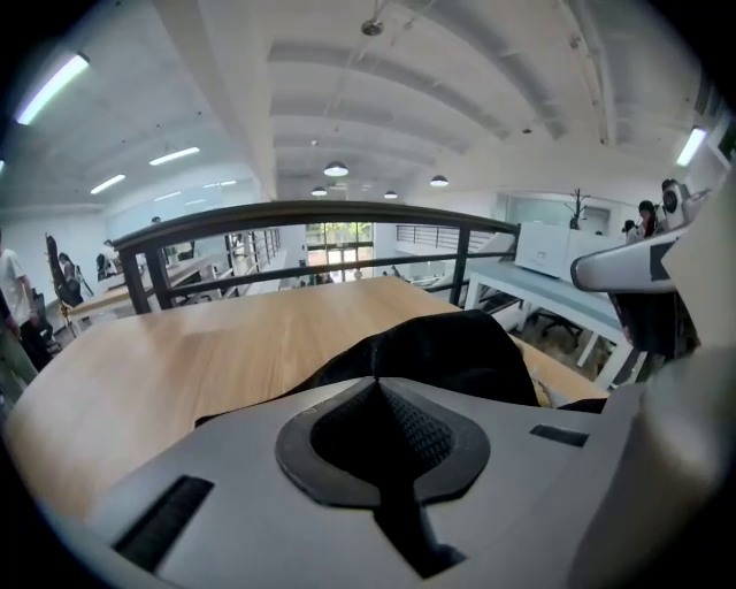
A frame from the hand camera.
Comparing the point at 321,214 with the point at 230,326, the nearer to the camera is the point at 230,326.
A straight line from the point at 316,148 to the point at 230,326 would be 575.6 cm long.
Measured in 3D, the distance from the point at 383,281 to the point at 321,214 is 30.2 cm.
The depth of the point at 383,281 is 56.8 cm.
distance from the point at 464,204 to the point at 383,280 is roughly 601.2 cm
